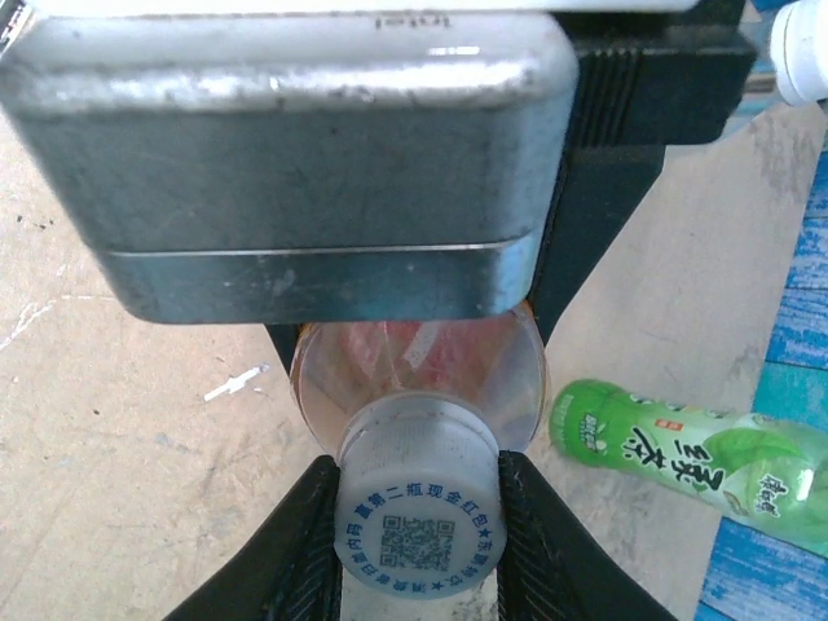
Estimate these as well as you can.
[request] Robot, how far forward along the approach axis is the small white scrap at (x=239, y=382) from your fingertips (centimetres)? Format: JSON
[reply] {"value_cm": 15.9}
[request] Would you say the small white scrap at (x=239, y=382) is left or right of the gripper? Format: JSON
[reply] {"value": "left"}
